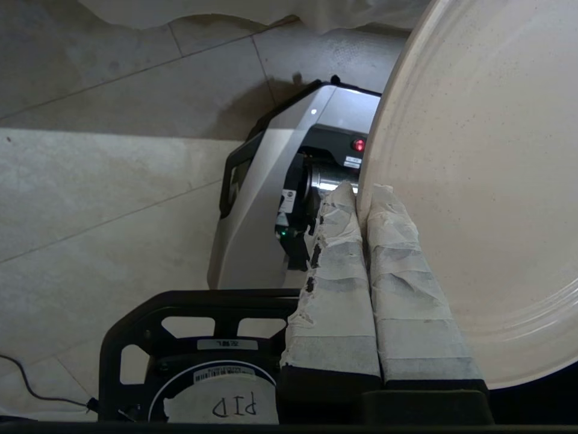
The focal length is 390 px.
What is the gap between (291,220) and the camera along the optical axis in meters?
1.022

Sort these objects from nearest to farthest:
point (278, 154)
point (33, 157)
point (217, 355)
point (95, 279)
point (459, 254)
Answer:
point (459, 254) → point (217, 355) → point (278, 154) → point (33, 157) → point (95, 279)

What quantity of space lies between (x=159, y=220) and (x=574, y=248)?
1.136 metres

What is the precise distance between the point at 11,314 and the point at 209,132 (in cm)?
79.8

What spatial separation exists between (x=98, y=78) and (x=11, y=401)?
1072mm

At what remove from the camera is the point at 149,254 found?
3.995 ft

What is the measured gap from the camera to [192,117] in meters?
1.080

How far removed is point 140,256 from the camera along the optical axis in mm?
1214

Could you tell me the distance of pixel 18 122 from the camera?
1018 millimetres

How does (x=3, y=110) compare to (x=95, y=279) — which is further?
(x=95, y=279)

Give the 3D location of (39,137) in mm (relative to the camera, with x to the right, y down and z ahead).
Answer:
(-617, -198, 1039)

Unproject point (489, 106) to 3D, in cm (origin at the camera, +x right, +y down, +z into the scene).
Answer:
(6.6, -3.6, 12.4)

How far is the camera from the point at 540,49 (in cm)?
11.6

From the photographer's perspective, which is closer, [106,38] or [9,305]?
[106,38]

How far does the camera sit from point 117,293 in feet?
4.104

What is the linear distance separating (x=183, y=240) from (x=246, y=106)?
0.441 meters

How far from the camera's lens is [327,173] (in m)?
0.977

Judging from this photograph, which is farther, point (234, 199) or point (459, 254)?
point (234, 199)

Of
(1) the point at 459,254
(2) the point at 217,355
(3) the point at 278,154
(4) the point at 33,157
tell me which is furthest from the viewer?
(4) the point at 33,157

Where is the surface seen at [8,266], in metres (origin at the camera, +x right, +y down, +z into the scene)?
(-0.775, 0.137, 1.164)

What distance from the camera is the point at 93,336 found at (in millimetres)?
1293

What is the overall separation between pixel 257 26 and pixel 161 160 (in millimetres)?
437
